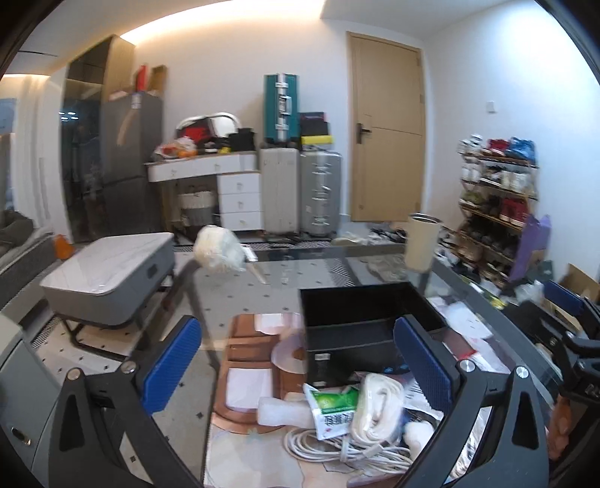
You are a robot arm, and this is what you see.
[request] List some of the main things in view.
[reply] Open black box, white cables, suitcases, shoe rack, door, desk
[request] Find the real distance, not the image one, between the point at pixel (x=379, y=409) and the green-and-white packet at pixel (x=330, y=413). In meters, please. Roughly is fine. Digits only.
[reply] 0.05
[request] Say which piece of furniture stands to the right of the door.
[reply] A shoe rack
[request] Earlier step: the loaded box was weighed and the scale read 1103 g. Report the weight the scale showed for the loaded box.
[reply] The scale showed 1103 g.
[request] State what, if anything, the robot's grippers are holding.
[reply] Nothing clearly held
